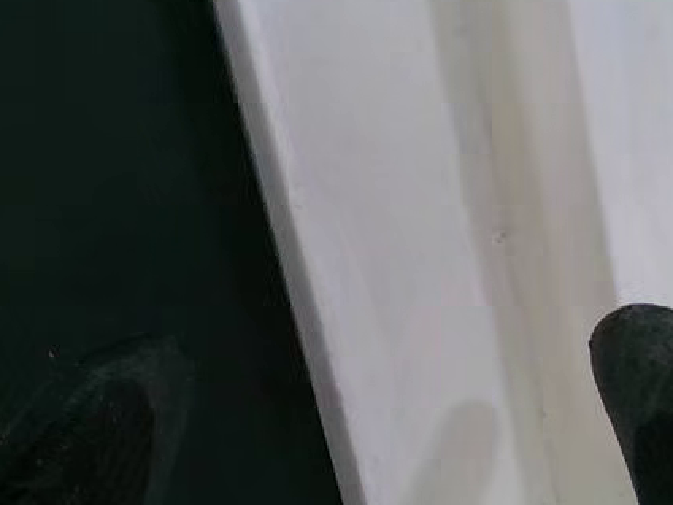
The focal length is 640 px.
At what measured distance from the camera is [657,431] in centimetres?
7.4

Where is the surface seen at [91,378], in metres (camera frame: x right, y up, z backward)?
(-0.028, -0.014, -0.074)

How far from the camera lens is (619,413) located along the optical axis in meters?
0.09

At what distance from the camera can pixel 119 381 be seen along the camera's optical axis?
0.08m

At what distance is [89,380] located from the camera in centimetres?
7.3

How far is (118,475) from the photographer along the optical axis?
0.261ft

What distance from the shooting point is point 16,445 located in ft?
0.21

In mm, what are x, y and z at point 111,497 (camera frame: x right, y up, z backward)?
(-27, -30, -77)

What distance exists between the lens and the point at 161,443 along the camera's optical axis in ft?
0.30

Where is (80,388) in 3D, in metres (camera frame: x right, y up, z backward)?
(-0.029, -0.015, -0.073)

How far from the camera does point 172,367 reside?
92 millimetres

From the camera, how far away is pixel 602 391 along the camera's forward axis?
0.324 ft
